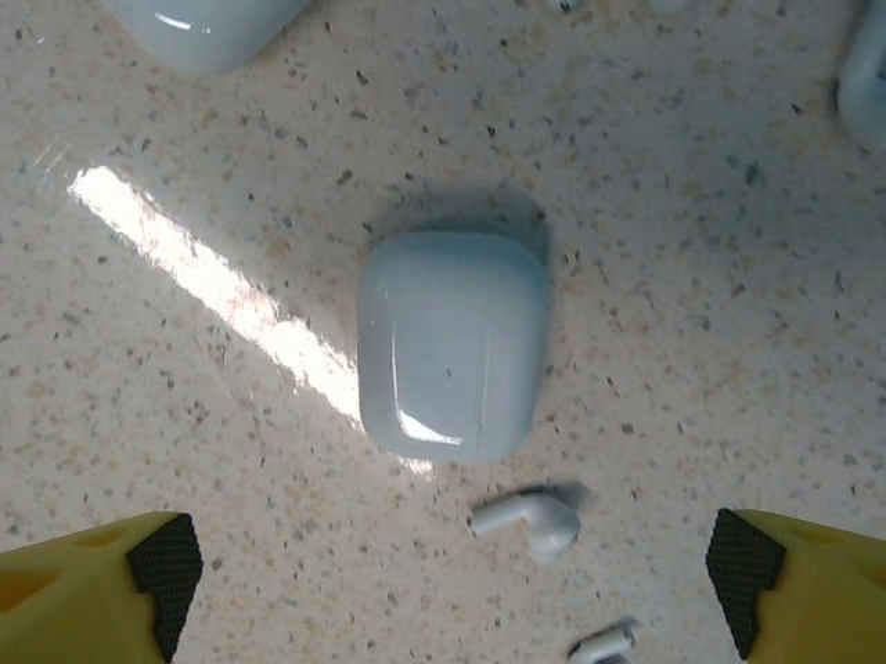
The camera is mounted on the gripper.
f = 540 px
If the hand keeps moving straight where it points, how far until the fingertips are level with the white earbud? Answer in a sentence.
The fingertips would come level with the white earbud after a forward move of 51 mm.
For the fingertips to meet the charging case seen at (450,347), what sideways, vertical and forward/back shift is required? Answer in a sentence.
Relative to the gripper's fingertips, the charging case is positioned 0 mm left, 15 mm up and 42 mm forward.
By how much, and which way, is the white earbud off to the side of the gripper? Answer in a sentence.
The lateral move that lines the hand up with the white earbud is 24 mm right.
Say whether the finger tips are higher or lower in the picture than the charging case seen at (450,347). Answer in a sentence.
The finger tips are lower in the picture.
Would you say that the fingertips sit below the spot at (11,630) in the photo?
No.
